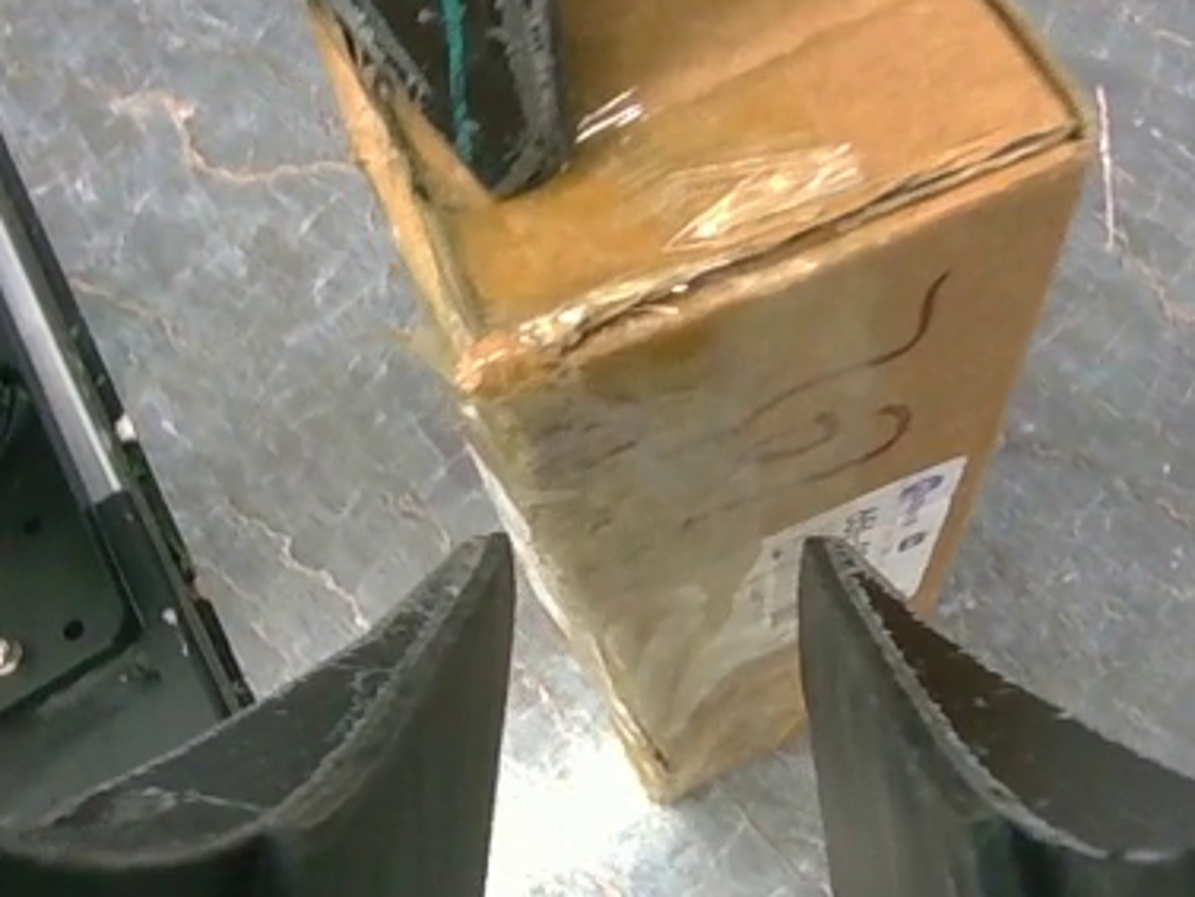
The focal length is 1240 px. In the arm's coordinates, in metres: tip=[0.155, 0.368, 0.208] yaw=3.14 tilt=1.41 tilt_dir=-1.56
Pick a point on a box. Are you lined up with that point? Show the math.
Box: at (736, 340)
Spot straight below the gripper: (753, 863)
Gap right in the image ≈ 0.012 m
Gap up in the image ≈ 0.015 m
Image right, in the arm's axes = (cos(yaw), sin(yaw)) = (cos(3.14), sin(3.14)) = (-1.000, 0.002)
Image up, in the arm's axes = (-sin(yaw), cos(yaw)) = (-0.002, -1.000)
Move = gap right × image right + gap up × image up = 0.012 × (-1.000, 0.002) + 0.015 × (-0.002, -1.000) = (-0.012, -0.015) m
New position = tip + move = (0.155, 0.368) + (-0.012, -0.015) = (0.143, 0.353) m
Distance to move = √((-0.012)² + (-0.015)²) = 0.019 m
Lined up (within 0.02 m)? 0.019 < 0.02, so yes
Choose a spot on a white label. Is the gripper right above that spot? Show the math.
White label: at (892, 524)
Spot straight below the gripper: (753, 863)
Gap right in the image ≈ 0.033 m
Gap up in the image ≈ 0.029 m
Image right, in the arm's axes = (cos(yaw), sin(yaw)) = (cos(3.14), sin(3.14)) = (-1.000, 0.002)
Image up, in the arm's axes = (-sin(yaw), cos(yaw)) = (-0.002, -1.000)
Move = gap right × image right + gap up × image up = 0.033 × (-1.000, 0.002) + 0.029 × (-0.002, -1.000) = (-0.033, -0.029) m
New position = tip + move = (0.155, 0.368) + (-0.033, -0.029) = (0.122, 0.339) m
Distance to move = √((-0.033)² + (-0.029)²) = 0.044 m
Lined up (within 0.02 m)? 0.044 ≥ 0.02, so no
